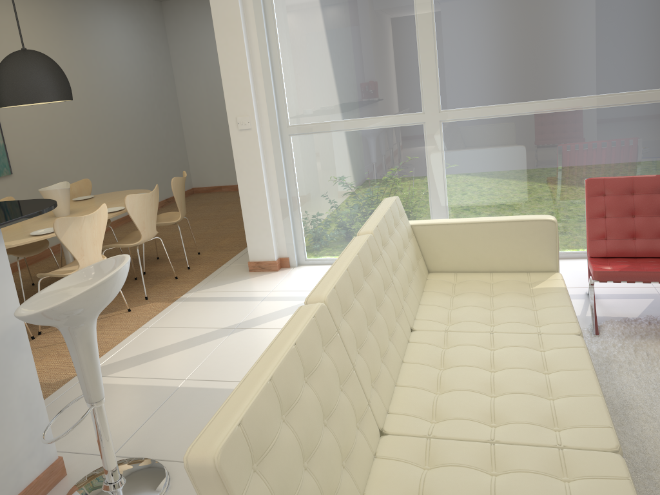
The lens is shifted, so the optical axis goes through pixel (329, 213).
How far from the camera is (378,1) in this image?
4511 mm

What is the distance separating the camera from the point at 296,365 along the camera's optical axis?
59.5 inches

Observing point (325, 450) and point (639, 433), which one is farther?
point (639, 433)

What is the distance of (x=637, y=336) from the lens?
127 inches

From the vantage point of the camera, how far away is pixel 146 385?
3336mm

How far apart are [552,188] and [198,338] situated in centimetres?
292

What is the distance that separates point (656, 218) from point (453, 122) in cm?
167

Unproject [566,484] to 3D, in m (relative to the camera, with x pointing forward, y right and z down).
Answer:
(1.60, 0.66, 0.76)

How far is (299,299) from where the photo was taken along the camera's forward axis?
4405 mm

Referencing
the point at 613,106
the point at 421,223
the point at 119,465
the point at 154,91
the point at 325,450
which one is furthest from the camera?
the point at 154,91

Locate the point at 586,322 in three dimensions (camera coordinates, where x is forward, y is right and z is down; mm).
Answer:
(3476, 1561, 663)

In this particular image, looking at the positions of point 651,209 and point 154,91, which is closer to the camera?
point 651,209

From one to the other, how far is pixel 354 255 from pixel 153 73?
7.65 meters

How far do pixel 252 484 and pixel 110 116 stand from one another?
7.54m

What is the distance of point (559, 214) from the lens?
4.55 m

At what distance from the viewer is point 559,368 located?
85.9 inches

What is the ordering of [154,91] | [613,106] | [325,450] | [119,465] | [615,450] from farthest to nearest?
[154,91]
[613,106]
[119,465]
[615,450]
[325,450]

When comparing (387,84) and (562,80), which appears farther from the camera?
(387,84)

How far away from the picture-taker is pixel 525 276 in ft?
10.3

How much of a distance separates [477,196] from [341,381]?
127 inches

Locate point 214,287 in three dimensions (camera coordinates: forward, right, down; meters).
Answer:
(4.90, -0.99, 0.64)

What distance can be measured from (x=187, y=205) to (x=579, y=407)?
7682mm

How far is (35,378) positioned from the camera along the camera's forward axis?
247 centimetres
